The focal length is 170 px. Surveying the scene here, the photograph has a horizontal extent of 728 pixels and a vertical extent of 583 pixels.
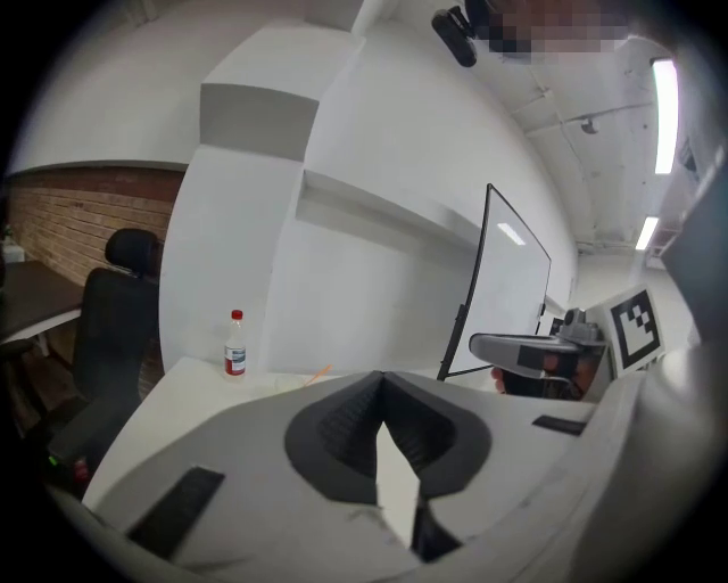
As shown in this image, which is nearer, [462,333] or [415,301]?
[462,333]

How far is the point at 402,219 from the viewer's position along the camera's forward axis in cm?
77.1

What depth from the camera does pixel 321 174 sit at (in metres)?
0.51

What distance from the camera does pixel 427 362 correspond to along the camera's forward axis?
103.9 centimetres

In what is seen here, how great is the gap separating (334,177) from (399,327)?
0.76 meters

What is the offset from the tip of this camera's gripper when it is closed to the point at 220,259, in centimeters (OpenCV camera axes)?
(-44.0, -13.9, 29.4)

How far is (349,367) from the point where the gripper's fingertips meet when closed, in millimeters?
794

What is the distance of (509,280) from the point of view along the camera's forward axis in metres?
0.76

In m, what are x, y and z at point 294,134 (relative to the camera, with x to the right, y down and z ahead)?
(-0.216, -0.446, 0.375)

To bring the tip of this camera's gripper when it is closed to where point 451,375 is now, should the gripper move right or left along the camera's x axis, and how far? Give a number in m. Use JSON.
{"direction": "right", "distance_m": 0.353}

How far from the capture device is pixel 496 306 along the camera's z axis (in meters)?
0.73

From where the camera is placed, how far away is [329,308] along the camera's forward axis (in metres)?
0.73

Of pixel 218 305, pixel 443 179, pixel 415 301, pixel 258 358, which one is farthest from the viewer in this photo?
pixel 415 301

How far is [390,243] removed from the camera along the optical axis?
80.7cm

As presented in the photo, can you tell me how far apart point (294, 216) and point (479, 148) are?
3.840 feet

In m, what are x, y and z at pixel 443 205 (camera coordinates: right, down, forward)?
(0.347, -0.387, 0.718)

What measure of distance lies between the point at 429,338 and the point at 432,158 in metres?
0.98

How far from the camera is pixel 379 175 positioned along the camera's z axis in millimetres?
579

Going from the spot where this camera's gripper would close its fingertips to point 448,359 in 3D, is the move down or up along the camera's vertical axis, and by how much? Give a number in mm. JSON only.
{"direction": "down", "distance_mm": 233}

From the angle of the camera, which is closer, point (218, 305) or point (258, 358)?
point (218, 305)

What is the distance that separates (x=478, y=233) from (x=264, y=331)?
1.12m

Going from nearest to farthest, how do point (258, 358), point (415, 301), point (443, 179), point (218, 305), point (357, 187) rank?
point (218, 305) → point (258, 358) → point (357, 187) → point (443, 179) → point (415, 301)

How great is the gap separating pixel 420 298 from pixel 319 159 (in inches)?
31.53

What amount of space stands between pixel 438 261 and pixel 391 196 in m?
0.50

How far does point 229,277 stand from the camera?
1.383 feet

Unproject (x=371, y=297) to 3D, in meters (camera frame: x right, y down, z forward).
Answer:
(0.014, 0.044, 0.808)

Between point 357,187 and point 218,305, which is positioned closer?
point 218,305
